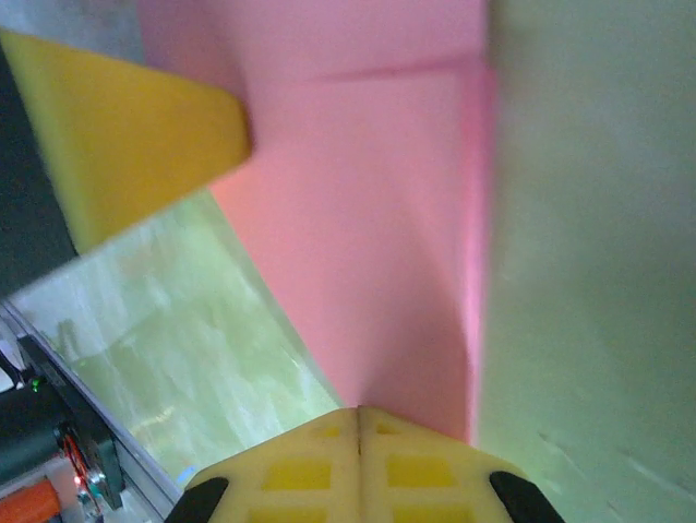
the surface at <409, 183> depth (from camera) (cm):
7.0
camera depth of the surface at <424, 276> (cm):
7.3
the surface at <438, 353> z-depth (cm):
7.6
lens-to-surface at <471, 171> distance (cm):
6.2
